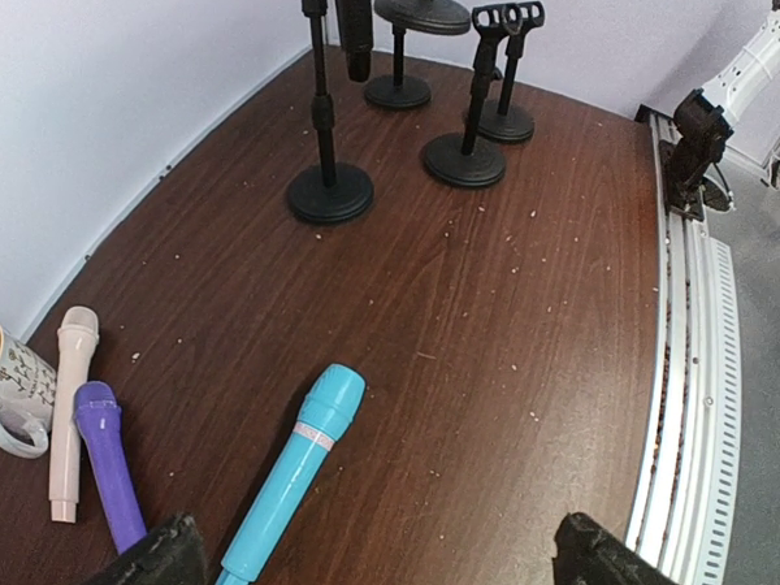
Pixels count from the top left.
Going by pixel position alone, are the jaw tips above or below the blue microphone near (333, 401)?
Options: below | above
below
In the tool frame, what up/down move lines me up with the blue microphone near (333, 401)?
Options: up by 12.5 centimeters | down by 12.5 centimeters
down by 12.5 centimeters
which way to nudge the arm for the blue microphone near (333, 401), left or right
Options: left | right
left
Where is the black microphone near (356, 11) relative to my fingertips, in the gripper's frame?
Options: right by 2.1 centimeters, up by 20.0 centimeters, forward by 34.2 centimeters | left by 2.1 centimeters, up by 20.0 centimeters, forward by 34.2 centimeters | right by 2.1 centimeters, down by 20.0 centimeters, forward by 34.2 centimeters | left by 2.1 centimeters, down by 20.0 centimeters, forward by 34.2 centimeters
left by 2.1 centimeters, up by 20.0 centimeters, forward by 34.2 centimeters
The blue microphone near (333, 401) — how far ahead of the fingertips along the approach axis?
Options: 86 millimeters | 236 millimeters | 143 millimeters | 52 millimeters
236 millimeters
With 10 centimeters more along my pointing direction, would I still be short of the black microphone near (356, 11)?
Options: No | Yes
Yes
